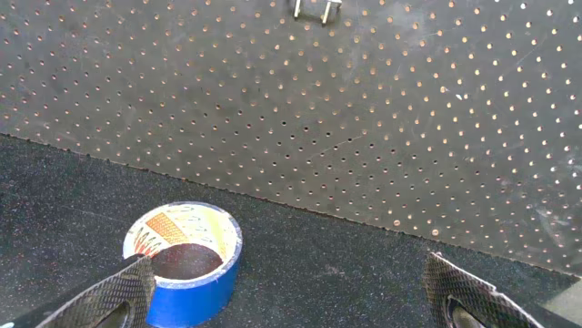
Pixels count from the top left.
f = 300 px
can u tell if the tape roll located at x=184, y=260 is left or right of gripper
left
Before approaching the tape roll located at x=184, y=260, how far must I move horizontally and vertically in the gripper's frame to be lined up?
left 10.1 cm / down 13.4 cm
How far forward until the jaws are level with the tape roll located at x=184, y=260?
12.7 cm
